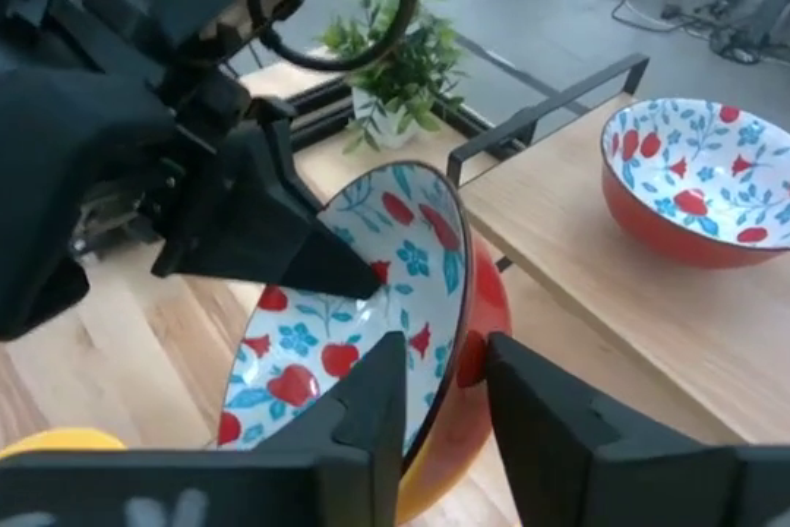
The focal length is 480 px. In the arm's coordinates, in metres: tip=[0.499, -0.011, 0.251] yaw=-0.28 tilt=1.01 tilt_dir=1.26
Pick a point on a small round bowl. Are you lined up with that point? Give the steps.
Small round bowl: at (367, 316)
Where the gripper would land if lowered straight down: (444, 347)
Gap right in the image ≈ -0.020 m
Gap up in the image ≈ 0.047 m
Image right, in the arm's axes = (cos(yaw), sin(yaw)) = (cos(-0.28), sin(-0.28)) = (0.961, -0.276)
Image up, in the arm's axes = (-sin(yaw), cos(yaw)) = (0.276, 0.961)
Move = gap right × image right + gap up × image up = -0.020 × (0.961, -0.276) + 0.047 × (0.276, 0.961) = (-0.006, 0.051) m
Target = tip + move = (0.499, -0.011) + (-0.006, 0.051) = (0.493, 0.040) m
Distance to move = √((-0.006)² + 0.051²) = 0.051 m
Lined up (within 0.02 m)? 0.051 ≥ 0.02, so no
